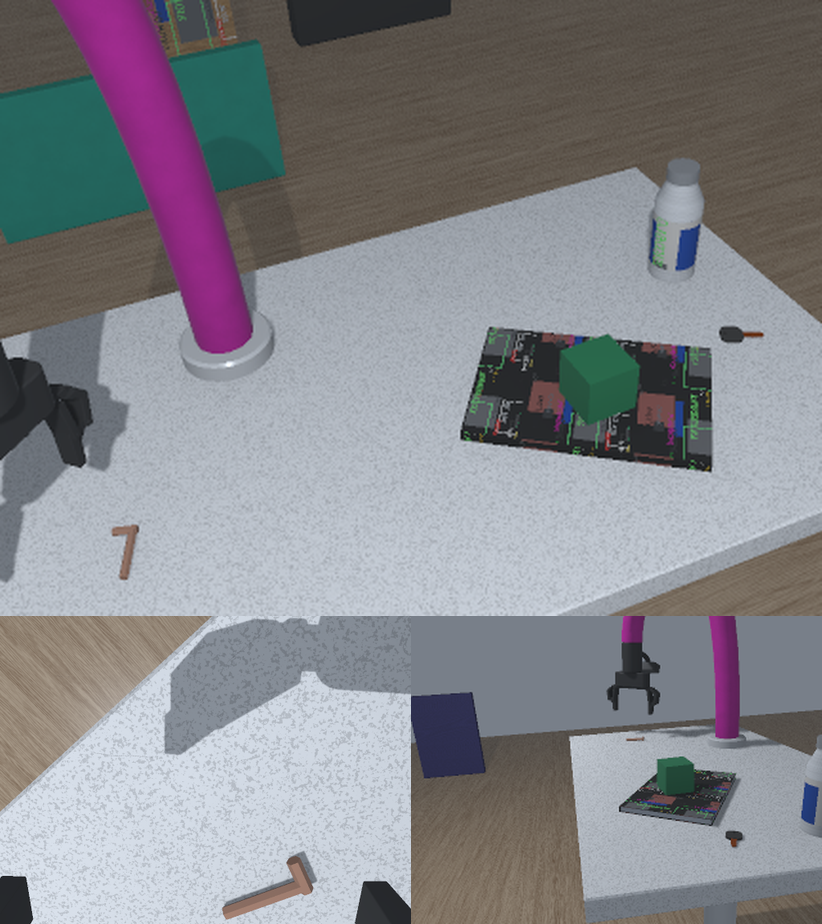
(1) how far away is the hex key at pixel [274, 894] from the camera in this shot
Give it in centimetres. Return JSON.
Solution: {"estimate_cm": 19.2}
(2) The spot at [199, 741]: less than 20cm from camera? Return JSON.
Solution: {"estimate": true}
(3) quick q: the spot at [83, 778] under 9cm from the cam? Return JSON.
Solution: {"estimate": false}
